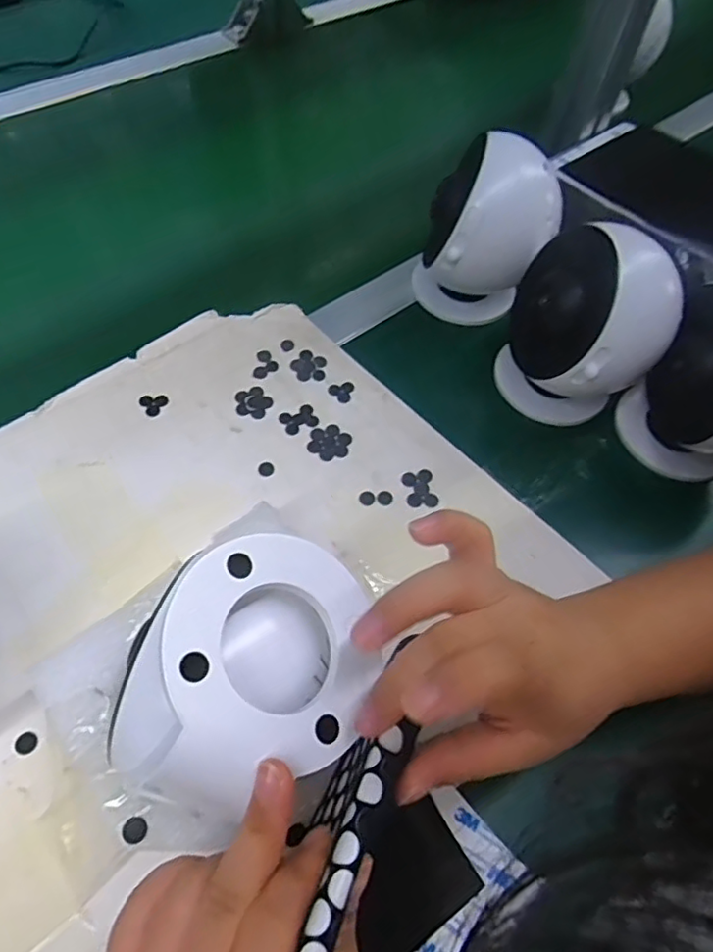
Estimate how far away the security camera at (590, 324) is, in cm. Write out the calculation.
Edges: (647, 234), (525, 416)
Physical size: about 14.5 cm
Size in pixels = sqrt((647 - 525)^2 + (416 - 234)^2) = 219 px
Focal length: about 600 px
Depth = focal length * physical size / size in pixels = 600 * 14.5 / 219 = 39.7 cm
